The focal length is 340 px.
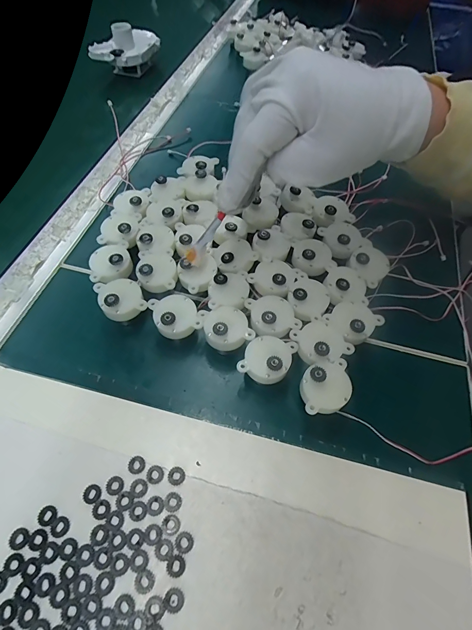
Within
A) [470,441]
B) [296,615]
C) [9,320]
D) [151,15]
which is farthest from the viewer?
[151,15]

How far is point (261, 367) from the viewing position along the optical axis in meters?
0.228

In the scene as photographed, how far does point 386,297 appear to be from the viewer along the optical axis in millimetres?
283

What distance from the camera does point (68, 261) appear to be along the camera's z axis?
30.5 cm

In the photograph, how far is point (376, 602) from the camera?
0.600ft

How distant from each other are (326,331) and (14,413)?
0.226 meters

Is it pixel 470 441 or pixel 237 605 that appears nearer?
pixel 237 605

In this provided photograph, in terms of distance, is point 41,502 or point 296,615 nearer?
point 296,615

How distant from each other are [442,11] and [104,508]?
1648mm

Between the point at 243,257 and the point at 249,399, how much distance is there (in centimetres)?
11.4

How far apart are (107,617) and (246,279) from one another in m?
0.222

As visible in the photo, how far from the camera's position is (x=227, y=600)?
0.597ft

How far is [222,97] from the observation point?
1.556 ft

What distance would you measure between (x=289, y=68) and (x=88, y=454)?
261 mm

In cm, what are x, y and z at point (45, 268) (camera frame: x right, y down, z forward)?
(-17.0, -4.1, 29.9)

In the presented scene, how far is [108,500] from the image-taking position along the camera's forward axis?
0.670 ft

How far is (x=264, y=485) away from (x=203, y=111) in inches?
18.02

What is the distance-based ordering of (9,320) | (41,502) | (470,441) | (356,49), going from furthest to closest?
(356,49) > (9,320) > (470,441) > (41,502)

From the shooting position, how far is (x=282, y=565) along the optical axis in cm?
19.0

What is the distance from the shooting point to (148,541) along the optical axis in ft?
0.636

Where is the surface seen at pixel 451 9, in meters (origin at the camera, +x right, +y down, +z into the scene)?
(0.706, -0.999, 1.101)

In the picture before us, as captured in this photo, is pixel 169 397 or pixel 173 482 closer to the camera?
pixel 173 482

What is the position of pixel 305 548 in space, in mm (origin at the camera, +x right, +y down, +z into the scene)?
(40, 135, 194)
